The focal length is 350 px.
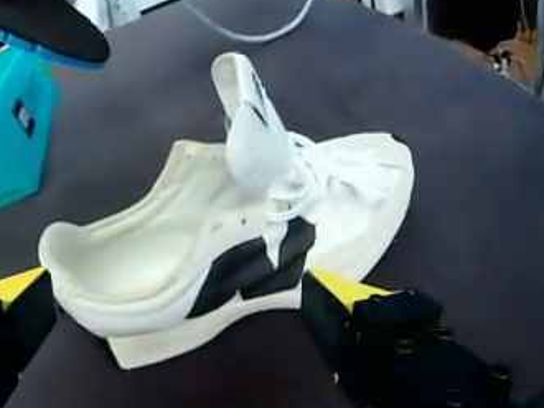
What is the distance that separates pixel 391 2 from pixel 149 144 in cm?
193.1

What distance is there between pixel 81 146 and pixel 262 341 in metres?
0.39

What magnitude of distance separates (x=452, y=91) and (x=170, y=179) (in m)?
0.36

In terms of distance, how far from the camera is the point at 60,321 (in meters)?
0.27

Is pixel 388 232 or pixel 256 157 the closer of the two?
pixel 256 157

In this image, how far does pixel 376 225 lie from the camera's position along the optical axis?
24.2 cm

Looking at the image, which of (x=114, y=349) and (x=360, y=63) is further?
(x=360, y=63)

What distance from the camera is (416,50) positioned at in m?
0.46

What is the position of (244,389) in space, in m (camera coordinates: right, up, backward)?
(-0.011, -0.131, -0.223)

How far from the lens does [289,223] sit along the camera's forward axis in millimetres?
221

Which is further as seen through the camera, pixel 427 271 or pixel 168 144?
pixel 168 144

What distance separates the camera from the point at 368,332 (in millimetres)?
80

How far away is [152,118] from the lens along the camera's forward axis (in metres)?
0.46

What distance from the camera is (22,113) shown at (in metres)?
0.40

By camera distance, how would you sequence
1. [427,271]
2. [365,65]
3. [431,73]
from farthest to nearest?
[365,65], [431,73], [427,271]

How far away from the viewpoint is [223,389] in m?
0.22

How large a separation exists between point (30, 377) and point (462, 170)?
43.9cm

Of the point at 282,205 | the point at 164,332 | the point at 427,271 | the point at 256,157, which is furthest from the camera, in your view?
the point at 427,271

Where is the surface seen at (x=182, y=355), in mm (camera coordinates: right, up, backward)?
(-61, -118, -244)

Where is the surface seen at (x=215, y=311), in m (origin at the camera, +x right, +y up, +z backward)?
(-0.036, -0.076, -0.237)

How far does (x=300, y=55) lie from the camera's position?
0.50 m

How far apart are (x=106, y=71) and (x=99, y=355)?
1.912 ft

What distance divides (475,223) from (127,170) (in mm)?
383
